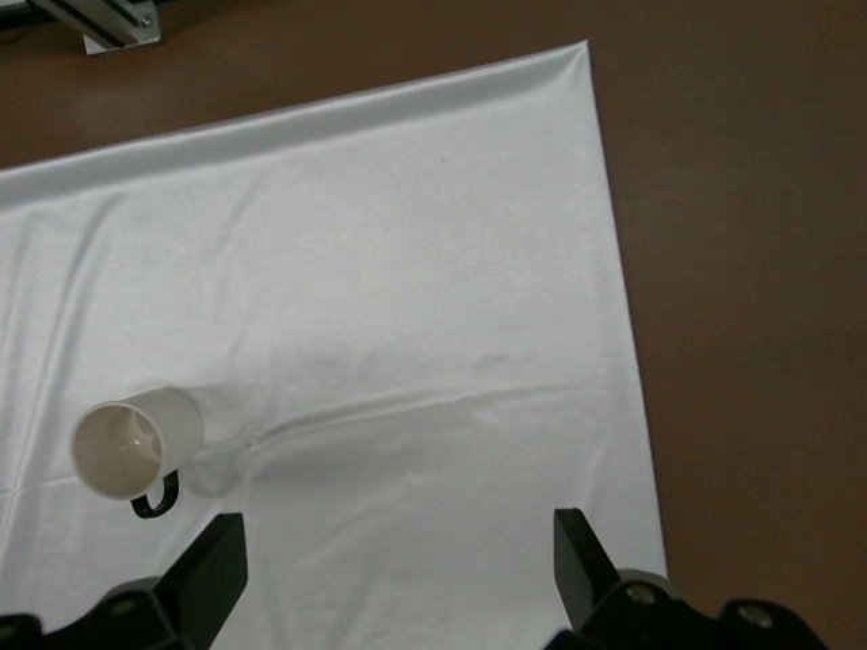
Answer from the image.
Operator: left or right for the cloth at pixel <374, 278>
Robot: left
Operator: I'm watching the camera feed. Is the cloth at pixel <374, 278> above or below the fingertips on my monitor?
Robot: above
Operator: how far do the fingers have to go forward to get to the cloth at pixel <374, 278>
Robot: roughly 16 inches
